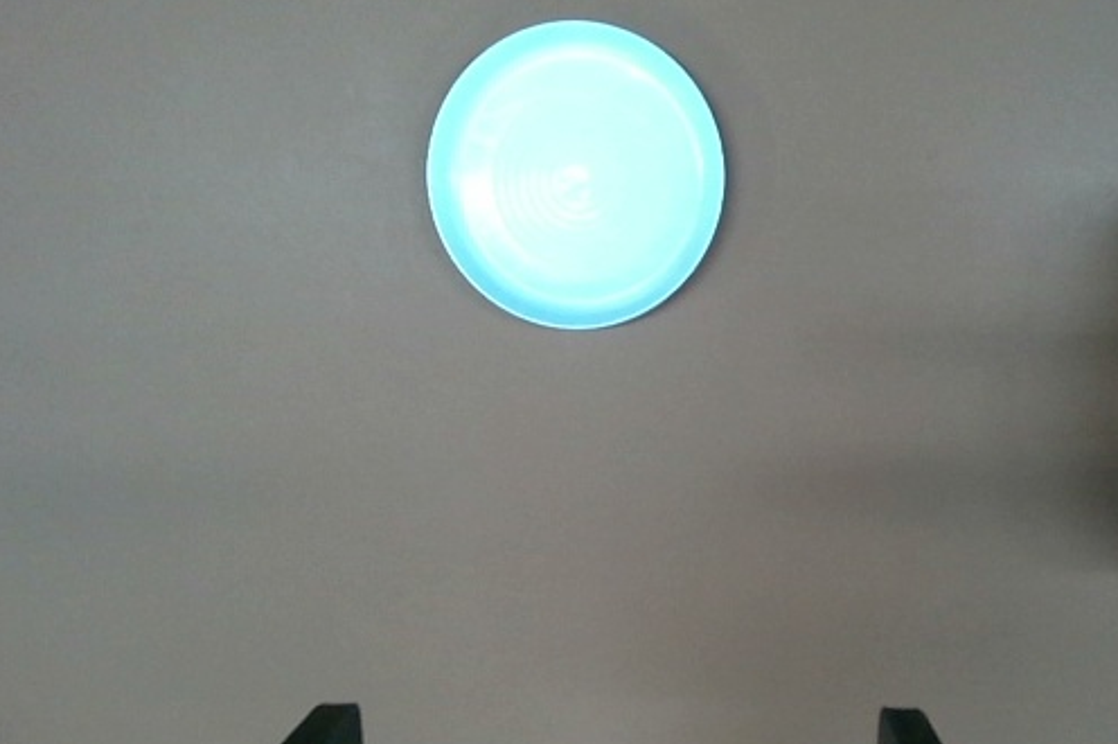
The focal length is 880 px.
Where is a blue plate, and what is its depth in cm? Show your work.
Position in the image: (573, 152)
Edges: (468, 67), (682, 281)
Apparent size = √((682 - 468)² + (281 - 67)²) = 303 px
True size ≈ 18.3 cm
Distance from the camera = focal length · true size / apparent size = 880 · 18.3 / 303 = 53.1 cm
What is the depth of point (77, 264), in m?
0.579
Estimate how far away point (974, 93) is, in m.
0.538
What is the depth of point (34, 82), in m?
0.557
